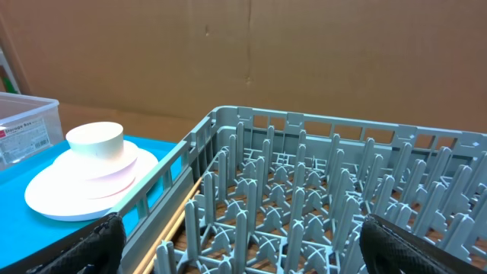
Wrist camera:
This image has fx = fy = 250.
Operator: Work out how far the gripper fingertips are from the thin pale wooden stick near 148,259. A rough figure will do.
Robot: approximately 21 centimeters
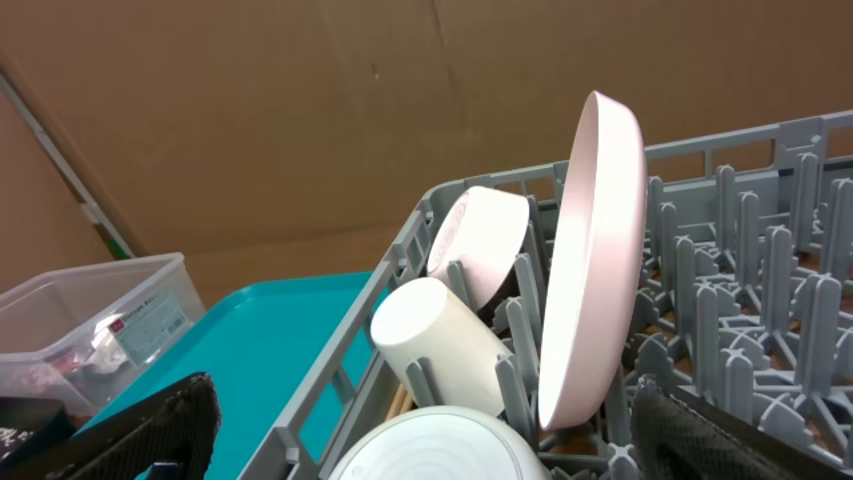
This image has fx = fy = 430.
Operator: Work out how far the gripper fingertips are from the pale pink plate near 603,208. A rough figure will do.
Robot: approximately 11 centimeters
